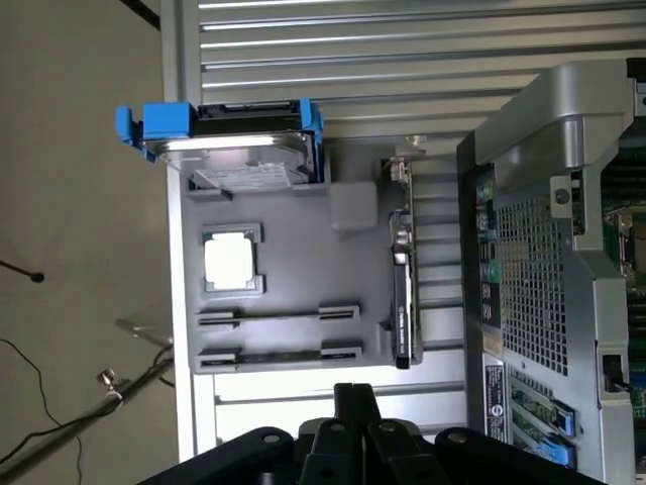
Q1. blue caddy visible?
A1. yes

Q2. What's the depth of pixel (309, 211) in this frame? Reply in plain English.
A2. It's about 37.2cm away.

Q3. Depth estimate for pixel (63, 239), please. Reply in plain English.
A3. Maybe 125.8cm.

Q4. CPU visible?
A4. yes

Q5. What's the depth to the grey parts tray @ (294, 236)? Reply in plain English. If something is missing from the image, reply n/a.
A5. 37.1cm from the camera.

